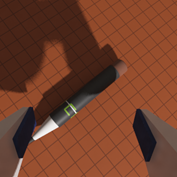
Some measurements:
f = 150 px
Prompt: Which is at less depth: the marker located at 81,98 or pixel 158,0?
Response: the marker located at 81,98

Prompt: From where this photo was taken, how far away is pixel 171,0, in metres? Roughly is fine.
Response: roughly 0.16 m

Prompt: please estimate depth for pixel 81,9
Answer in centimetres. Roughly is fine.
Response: roughly 14 cm

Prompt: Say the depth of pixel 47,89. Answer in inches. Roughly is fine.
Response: roughly 5 in

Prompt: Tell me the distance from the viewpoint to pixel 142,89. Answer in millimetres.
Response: roughly 137 mm

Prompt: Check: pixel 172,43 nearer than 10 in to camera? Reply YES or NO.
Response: YES

